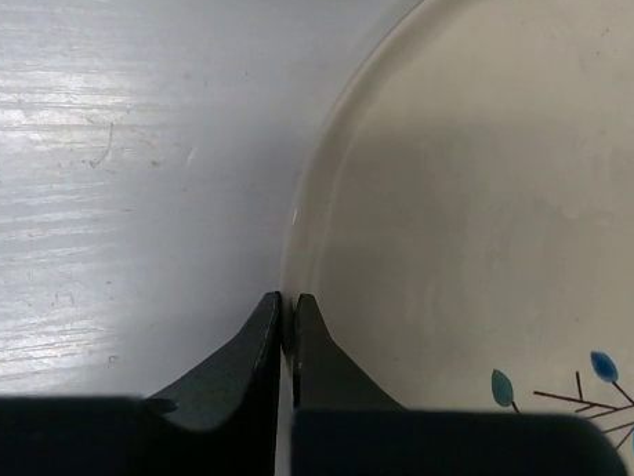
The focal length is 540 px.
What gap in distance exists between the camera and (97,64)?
0.445 ft

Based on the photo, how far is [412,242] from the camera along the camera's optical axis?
0.155 m

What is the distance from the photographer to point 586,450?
0.032 meters

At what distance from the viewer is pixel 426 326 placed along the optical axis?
15.9 centimetres

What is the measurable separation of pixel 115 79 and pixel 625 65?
0.480 feet

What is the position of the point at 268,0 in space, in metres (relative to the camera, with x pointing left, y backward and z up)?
(0.013, -0.144, 0.064)

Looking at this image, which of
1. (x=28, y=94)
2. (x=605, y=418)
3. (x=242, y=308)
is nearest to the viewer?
(x=28, y=94)

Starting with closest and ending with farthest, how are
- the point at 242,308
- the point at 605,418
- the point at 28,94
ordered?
the point at 28,94 → the point at 242,308 → the point at 605,418

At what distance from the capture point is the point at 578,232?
0.166 metres

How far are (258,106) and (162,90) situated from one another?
0.084 ft

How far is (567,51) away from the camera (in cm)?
15.7

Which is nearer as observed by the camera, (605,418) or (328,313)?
(328,313)

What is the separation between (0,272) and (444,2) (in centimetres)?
13.8

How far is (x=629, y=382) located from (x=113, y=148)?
0.177m

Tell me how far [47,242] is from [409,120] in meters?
0.102

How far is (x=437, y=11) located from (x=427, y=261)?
0.070m

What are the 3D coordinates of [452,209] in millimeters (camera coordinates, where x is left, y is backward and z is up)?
(-39, -156, 8)

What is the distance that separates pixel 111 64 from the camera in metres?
0.137

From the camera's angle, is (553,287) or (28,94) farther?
(553,287)

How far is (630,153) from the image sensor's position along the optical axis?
0.166 m

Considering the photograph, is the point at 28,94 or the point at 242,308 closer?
the point at 28,94

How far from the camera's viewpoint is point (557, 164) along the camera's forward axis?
0.528 ft

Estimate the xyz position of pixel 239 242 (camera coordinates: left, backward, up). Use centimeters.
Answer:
(2.2, -15.1, -0.1)
